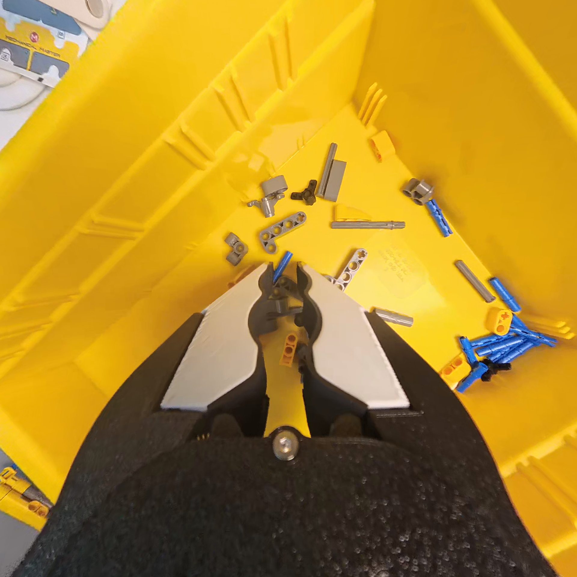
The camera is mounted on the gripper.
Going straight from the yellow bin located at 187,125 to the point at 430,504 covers 11.8 cm.
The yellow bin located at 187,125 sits 8.3 cm from the camera.
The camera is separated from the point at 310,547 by 3.9 cm.
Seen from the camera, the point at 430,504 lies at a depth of 4.3 cm.
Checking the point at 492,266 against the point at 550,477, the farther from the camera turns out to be the point at 492,266.
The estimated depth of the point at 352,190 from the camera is 14.7 cm.
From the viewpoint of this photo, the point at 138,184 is 9.0 cm away.
